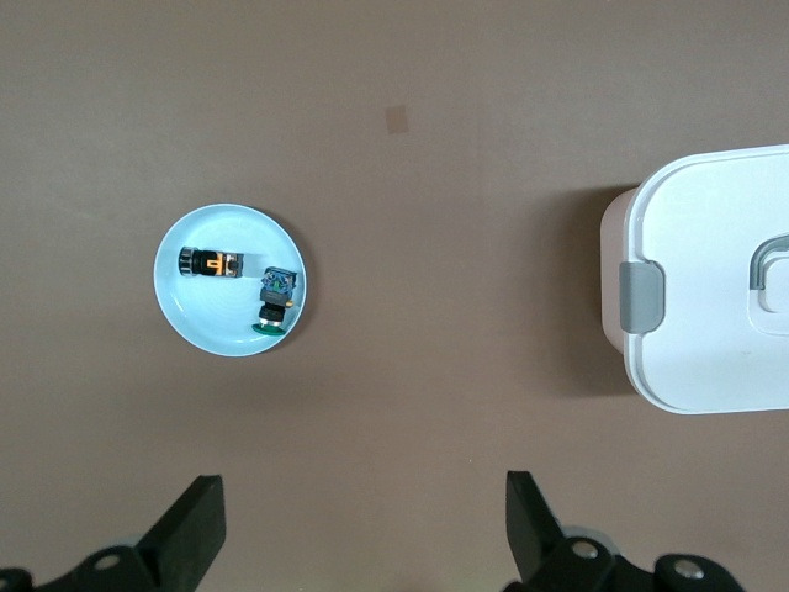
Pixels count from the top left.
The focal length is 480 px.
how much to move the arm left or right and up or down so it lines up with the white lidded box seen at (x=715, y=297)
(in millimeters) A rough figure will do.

286 millimeters to the right and 43 millimeters up

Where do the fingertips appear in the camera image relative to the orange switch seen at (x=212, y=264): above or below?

below

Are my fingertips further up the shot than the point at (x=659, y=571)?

yes

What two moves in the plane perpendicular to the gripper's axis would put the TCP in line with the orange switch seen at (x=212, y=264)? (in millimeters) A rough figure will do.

204 millimeters to the left and 70 millimeters up

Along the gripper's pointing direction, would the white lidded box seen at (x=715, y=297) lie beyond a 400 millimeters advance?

no

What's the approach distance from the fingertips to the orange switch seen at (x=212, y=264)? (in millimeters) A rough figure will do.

roughly 390 millimeters

